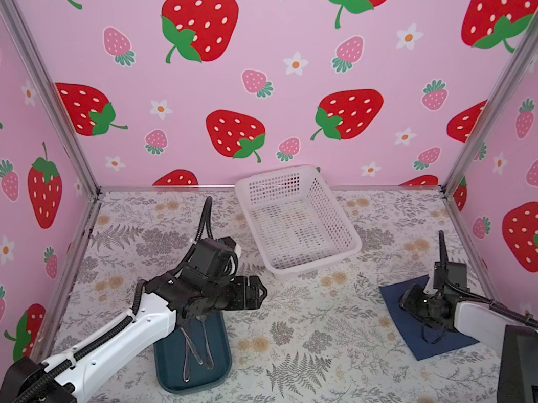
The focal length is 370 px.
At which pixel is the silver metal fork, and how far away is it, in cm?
(189, 349), 89.1 cm
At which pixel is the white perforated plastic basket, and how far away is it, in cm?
(297, 224), 113.8 cm
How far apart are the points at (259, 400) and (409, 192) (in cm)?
83.0
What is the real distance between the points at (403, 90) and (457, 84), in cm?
13.9
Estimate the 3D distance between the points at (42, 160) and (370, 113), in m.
0.91
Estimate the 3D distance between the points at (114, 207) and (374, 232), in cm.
82.0
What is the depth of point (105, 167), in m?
1.21
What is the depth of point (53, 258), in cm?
103.9
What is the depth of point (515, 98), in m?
0.98
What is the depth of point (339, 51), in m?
0.94
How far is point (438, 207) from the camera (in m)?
1.20
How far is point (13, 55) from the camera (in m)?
0.89
